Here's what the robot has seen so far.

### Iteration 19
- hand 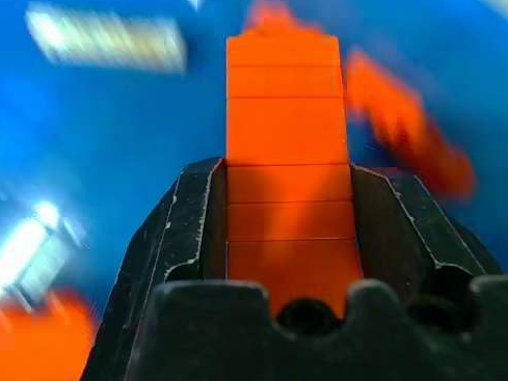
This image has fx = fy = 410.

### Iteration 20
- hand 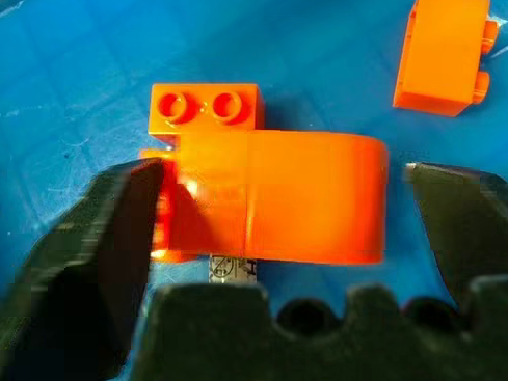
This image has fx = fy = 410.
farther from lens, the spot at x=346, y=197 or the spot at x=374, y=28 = spot at x=374, y=28
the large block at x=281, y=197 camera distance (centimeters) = 9.3
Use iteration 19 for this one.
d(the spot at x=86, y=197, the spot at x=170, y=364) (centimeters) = 9.8
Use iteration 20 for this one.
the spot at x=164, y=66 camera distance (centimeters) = 13.4
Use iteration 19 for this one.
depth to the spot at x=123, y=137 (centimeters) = 13.4
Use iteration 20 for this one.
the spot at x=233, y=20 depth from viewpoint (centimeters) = 13.3
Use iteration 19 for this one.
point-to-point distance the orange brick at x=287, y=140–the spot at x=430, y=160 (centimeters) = 6.0
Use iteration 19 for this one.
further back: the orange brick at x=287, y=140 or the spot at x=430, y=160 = spot at x=430, y=160
